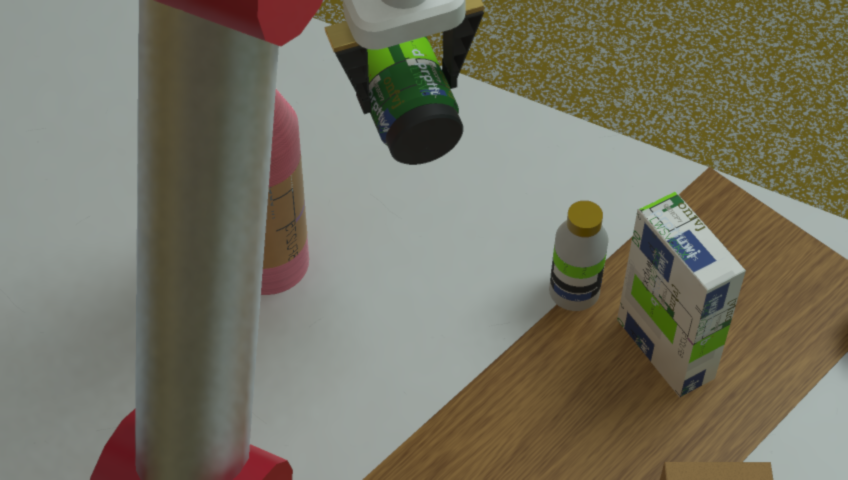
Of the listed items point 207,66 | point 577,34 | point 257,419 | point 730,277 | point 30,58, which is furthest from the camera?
point 577,34

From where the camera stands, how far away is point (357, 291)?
1.448 meters

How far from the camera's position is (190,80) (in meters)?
0.887

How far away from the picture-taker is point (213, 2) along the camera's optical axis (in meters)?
0.834

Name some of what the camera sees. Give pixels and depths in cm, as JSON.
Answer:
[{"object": "jar", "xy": [412, 102], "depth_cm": 125.5}]

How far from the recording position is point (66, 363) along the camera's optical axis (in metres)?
1.399

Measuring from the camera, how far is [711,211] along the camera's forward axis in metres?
1.506

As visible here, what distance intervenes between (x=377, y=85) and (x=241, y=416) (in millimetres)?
321

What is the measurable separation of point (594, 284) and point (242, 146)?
0.556 meters

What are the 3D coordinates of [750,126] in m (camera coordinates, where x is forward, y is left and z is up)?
(2.816, -0.570, 0.198)

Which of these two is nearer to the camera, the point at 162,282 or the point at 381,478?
the point at 162,282

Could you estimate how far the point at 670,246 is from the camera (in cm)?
128.1

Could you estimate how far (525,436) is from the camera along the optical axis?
1.358 m

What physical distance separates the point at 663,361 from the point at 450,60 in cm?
32.6

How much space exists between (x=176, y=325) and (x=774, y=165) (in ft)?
6.306

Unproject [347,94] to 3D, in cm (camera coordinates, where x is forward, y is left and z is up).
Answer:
(159.2, 7.5, 14.4)

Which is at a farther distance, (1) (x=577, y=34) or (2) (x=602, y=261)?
(1) (x=577, y=34)

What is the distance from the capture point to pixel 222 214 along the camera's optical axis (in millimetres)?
951
